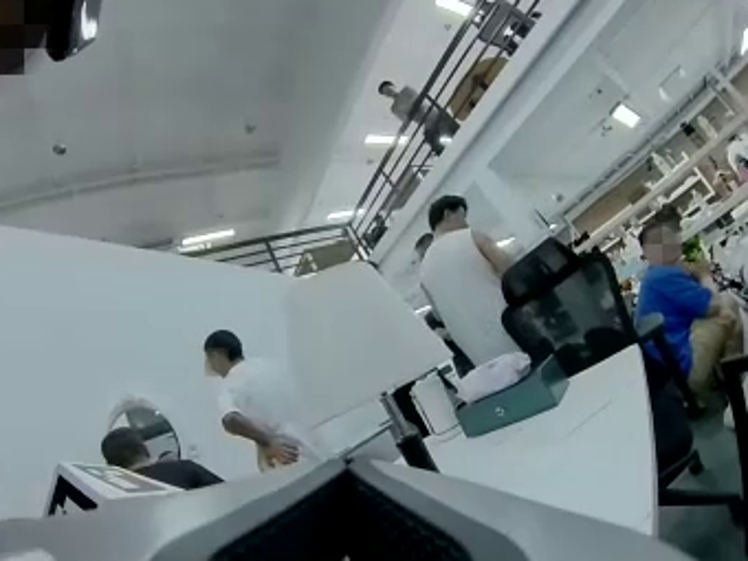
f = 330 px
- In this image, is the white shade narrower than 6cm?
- no
